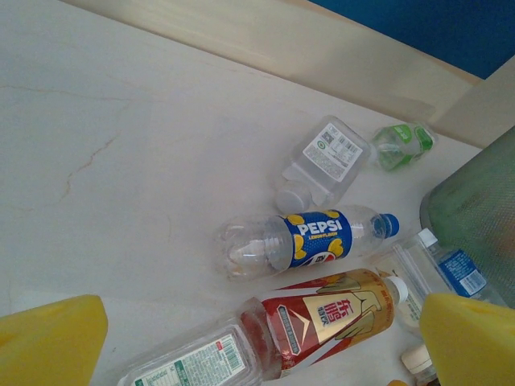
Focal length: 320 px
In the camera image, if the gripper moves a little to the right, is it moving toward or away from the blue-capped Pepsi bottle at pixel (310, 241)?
toward
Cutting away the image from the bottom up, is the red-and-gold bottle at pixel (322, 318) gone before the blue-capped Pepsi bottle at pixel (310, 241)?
yes
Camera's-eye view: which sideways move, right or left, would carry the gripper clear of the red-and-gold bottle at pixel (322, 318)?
left
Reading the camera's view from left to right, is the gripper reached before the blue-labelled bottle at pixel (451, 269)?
yes
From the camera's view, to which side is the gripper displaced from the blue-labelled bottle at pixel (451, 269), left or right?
left
